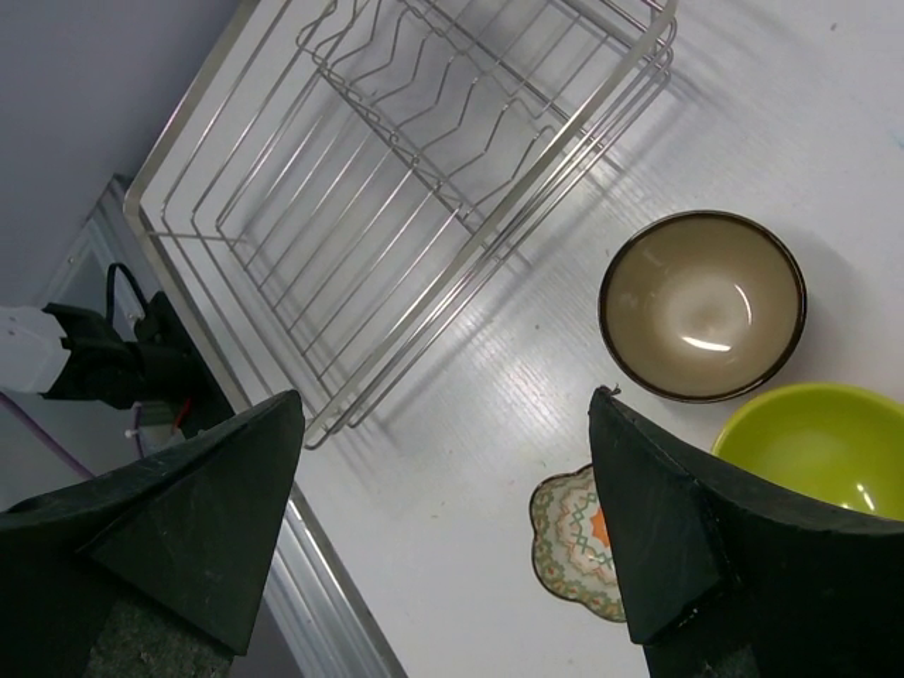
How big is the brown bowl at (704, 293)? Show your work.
Real span ≈ 11.2 cm
Opposite edges: (599, 306), (805, 306)
Span in pixels = 805 - 599 = 206 px
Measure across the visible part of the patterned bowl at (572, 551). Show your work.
Real span ≈ 8.5 cm
Opposite edges: (553, 476), (582, 604)
Span in pixels = √((582 - 553)² + (604 - 476)²) = 131 px
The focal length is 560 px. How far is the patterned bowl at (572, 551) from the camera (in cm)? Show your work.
Depth = focal length × real span / span in pixels = 560 × 8.5 / 131 = 36.3 cm
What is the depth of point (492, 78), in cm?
46.1
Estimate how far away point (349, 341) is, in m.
0.514
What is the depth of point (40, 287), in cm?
77.5
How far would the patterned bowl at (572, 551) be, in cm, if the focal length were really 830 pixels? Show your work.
Depth = focal length × real span / span in pixels = 830 × 8.5 / 131 = 53.9 cm
